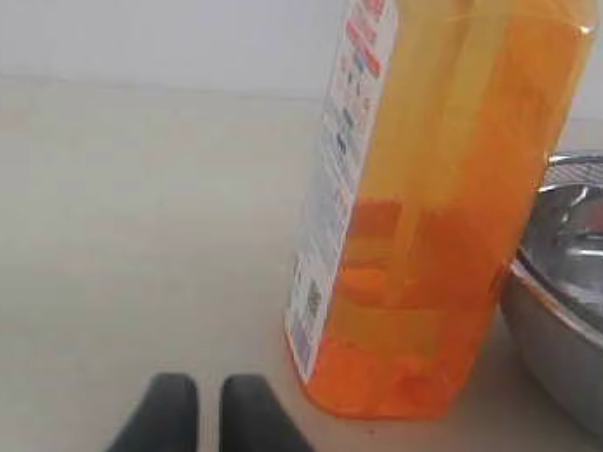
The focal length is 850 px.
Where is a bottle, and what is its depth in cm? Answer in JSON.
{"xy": [470, 23], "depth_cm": 29.2}
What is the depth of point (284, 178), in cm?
57.1
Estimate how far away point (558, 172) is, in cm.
45.0
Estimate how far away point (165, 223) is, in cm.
50.6
